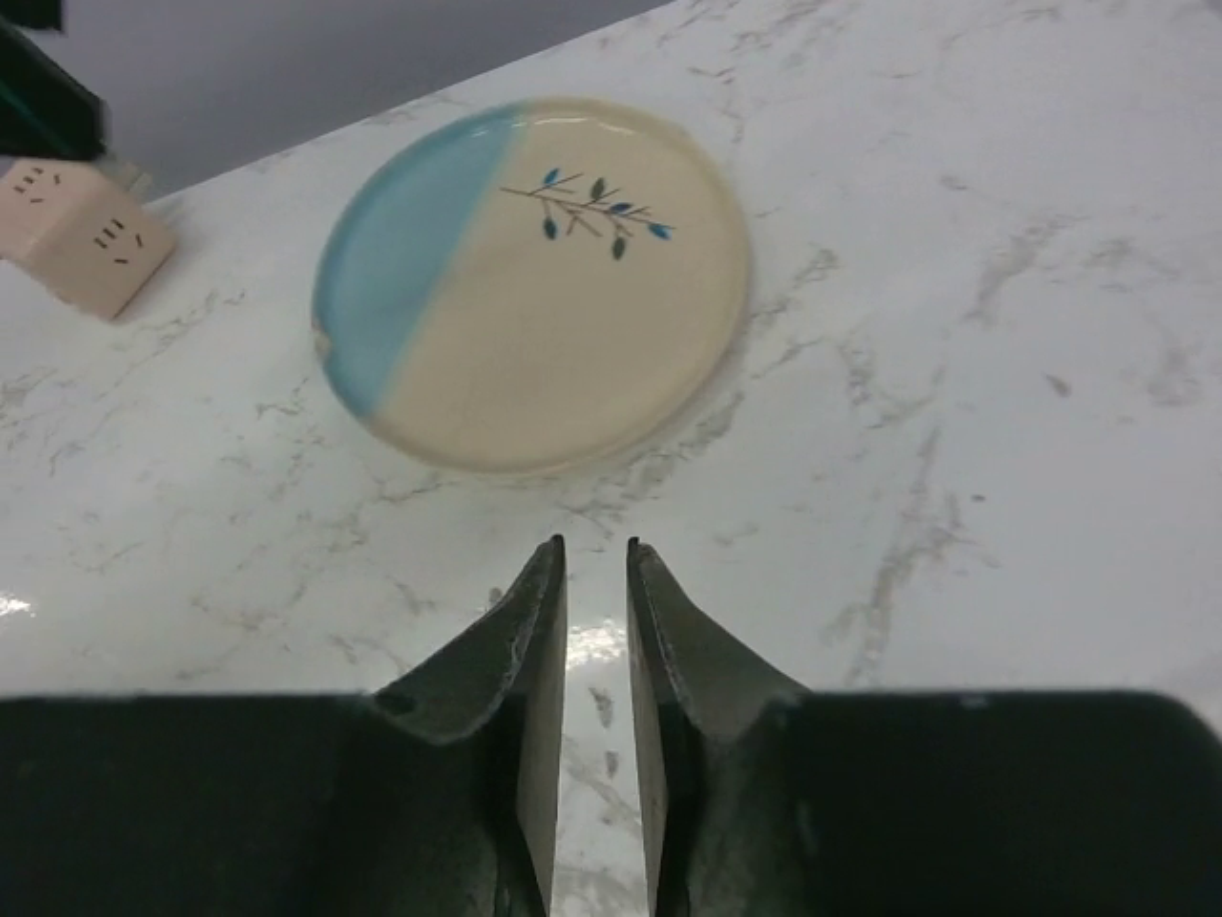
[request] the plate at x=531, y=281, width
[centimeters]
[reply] I'd estimate 21.0 cm.
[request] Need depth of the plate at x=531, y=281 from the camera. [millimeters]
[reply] That's 357 mm.
